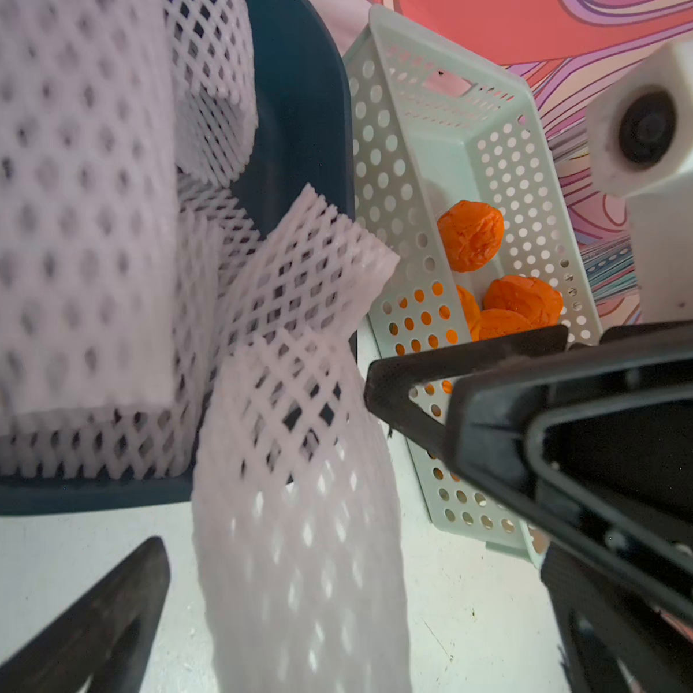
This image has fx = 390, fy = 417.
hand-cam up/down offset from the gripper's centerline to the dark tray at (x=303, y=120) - 0.094 m up
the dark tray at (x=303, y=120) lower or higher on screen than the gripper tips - higher
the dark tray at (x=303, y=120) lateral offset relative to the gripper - 0.033 m left
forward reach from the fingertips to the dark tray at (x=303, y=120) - 0.213 m
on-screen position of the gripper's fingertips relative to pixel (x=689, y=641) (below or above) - above
